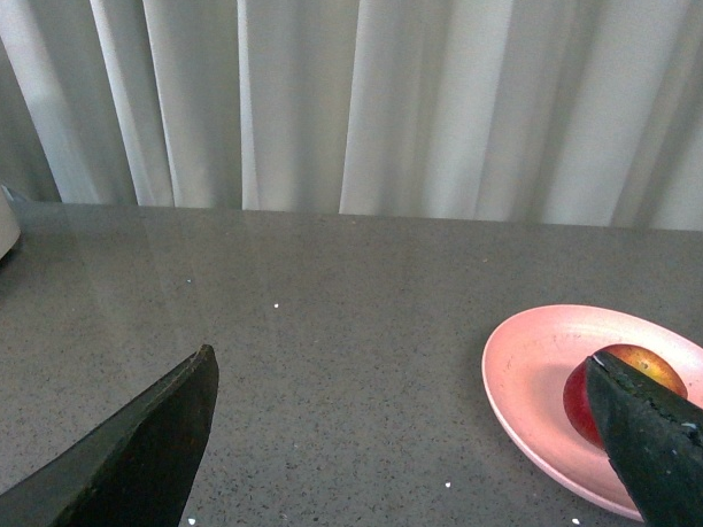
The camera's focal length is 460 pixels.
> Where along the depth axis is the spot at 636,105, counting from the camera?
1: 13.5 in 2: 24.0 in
2
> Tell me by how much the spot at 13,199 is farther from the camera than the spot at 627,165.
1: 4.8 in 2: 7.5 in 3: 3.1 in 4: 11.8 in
1
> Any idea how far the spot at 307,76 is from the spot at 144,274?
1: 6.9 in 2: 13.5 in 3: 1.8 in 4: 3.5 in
2
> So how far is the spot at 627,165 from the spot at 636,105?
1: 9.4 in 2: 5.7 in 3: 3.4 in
3
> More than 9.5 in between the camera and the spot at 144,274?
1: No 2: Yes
2
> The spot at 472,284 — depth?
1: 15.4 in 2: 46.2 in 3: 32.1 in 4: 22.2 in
4
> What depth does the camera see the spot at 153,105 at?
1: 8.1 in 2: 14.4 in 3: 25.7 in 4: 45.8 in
3
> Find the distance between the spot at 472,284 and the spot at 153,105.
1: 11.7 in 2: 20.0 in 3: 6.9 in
2
